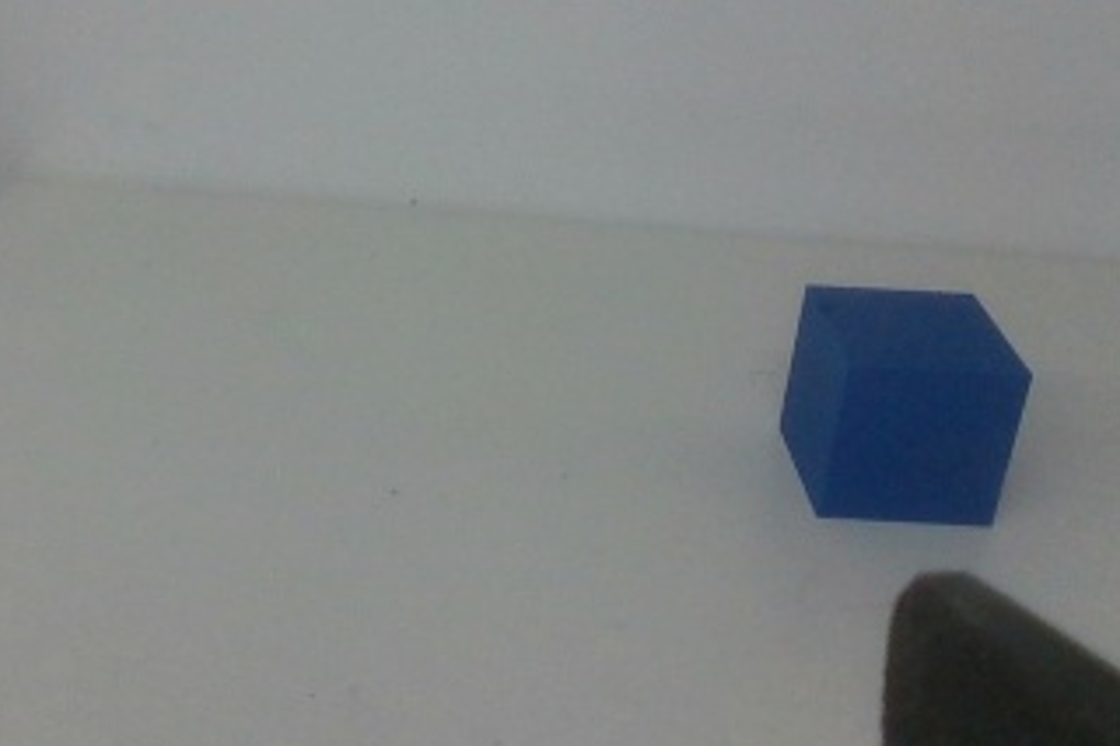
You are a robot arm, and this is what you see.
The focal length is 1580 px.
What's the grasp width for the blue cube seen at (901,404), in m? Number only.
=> 0.071
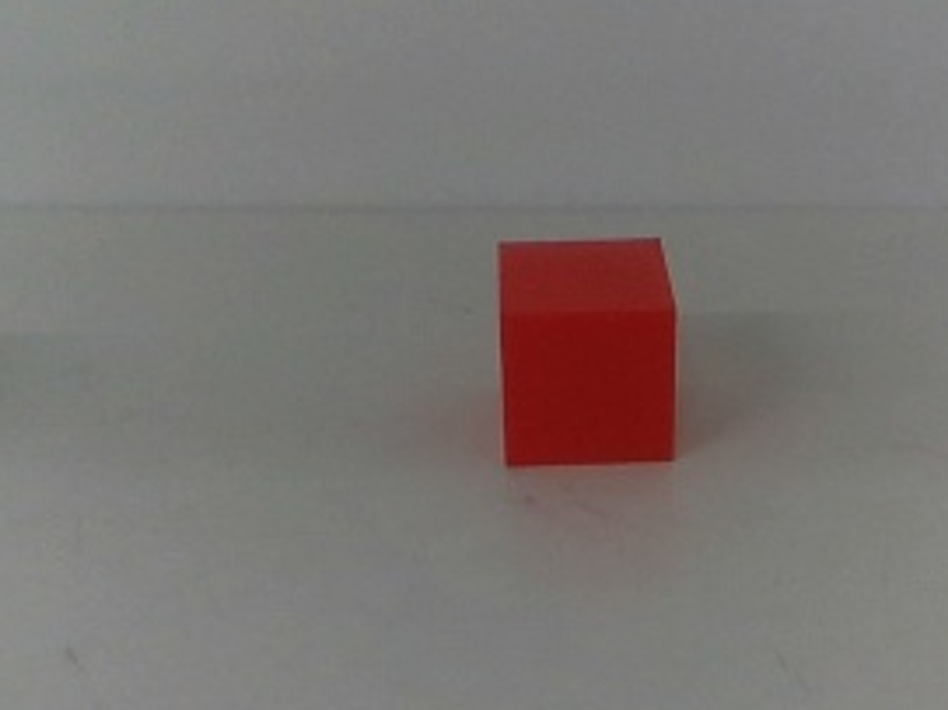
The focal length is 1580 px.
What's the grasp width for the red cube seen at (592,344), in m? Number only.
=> 0.049
